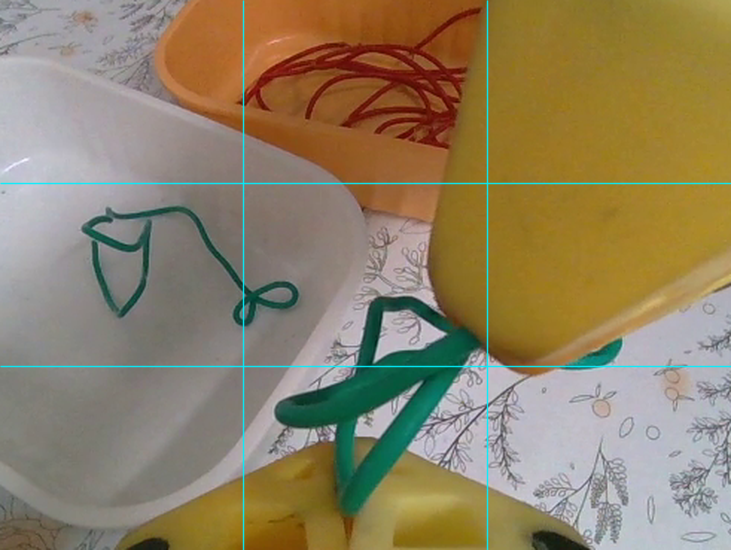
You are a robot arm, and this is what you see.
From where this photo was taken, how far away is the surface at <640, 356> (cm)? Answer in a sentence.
The camera sees the surface at <640, 356> at a depth of 28.0 centimetres.
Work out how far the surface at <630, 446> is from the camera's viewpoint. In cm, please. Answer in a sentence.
The range from the camera to the surface at <630, 446> is 25.5 centimetres.
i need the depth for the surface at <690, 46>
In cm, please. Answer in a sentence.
Along the camera's viewing axis, the surface at <690, 46> is 4.0 centimetres out.
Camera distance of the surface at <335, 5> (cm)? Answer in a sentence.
The surface at <335, 5> has a depth from the camera of 38.1 centimetres.
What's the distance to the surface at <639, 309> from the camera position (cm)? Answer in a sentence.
The image puts the surface at <639, 309> at a depth of 4.8 centimetres.
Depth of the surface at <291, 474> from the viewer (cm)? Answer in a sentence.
Along the camera's viewing axis, the surface at <291, 474> is 8.0 centimetres out.
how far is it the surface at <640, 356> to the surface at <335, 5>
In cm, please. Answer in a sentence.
The 3D distance between the surface at <640, 356> and the surface at <335, 5> comes to 28.4 centimetres.
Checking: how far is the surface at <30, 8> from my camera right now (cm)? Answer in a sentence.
The surface at <30, 8> is at a depth of 42.1 centimetres.
